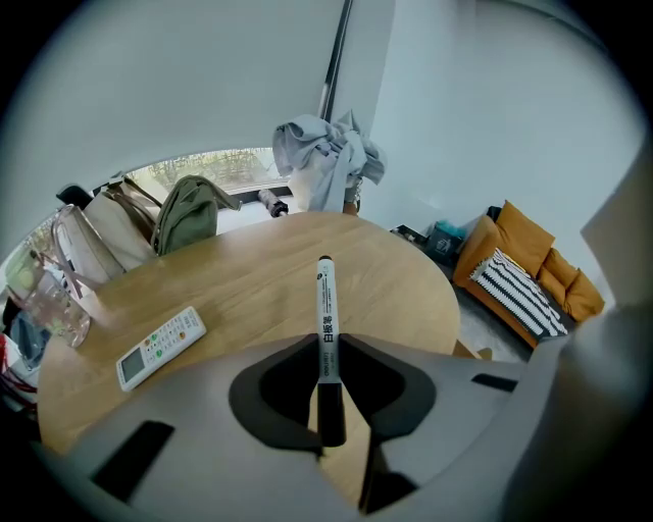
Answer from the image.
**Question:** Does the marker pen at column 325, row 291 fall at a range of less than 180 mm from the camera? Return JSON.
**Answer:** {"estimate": true}

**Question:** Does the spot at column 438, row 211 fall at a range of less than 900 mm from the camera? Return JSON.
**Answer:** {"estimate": false}

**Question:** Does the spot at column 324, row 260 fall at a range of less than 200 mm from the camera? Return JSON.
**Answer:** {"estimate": true}

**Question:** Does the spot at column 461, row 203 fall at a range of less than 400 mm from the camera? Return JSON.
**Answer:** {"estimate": false}

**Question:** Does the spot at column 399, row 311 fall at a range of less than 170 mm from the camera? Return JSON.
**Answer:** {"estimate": false}

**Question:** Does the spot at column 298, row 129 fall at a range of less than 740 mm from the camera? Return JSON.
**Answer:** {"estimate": true}

